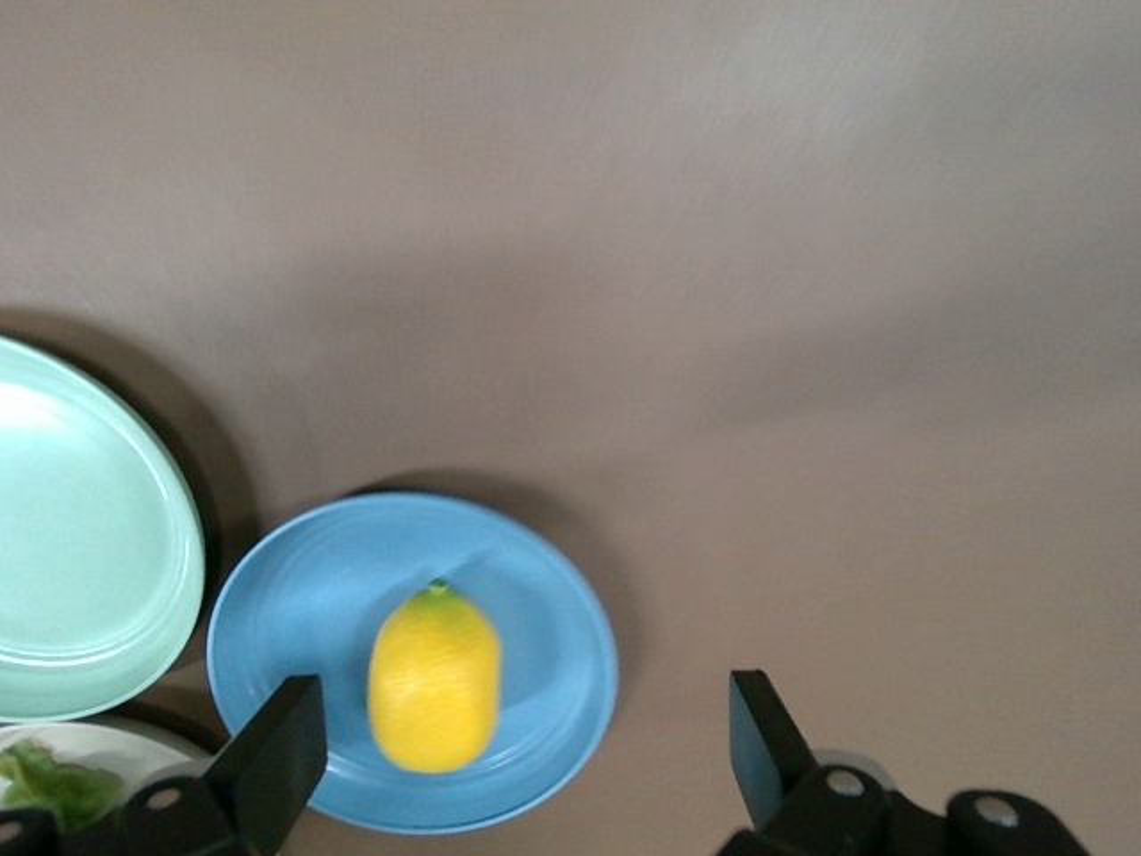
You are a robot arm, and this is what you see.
the lemon_width - 2.3 in
depth reading for the lemon - 11.9 in
length estimate for the lemon - 3.4 in
true distance the blue plate near (303, 607) to the lemon near (434, 669) - 3.4 in
